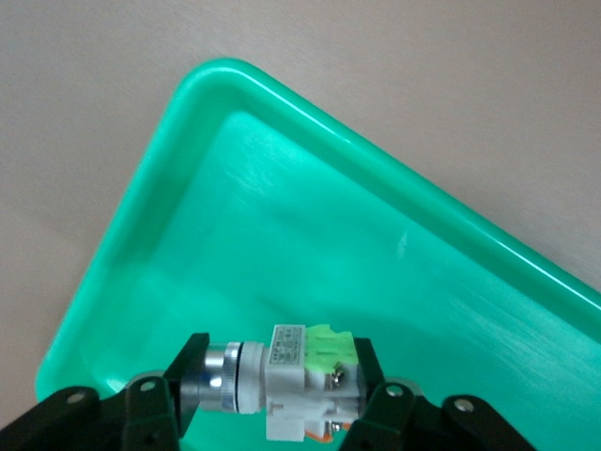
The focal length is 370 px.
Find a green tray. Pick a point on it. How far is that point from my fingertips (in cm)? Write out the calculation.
Where the fingertips would meet: pixel (280, 367), depth: about 16.4 cm
Green tray: pixel (261, 216), depth: about 20.9 cm
Forward = object depth - fingertip depth = 20.9 - 16.4 = 4.5 cm
Right of the fingertips: about -1.4 cm
Down from the fingertips: about -7.0 cm
Distance = sqrt(forward^2 + right^2 + down^2) = sqrt(4.5^2 + (-1.4)^2 + (-7.0)^2) = 8.4 cm
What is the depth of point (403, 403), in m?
0.107
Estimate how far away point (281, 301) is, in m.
0.217
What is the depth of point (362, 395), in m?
0.122
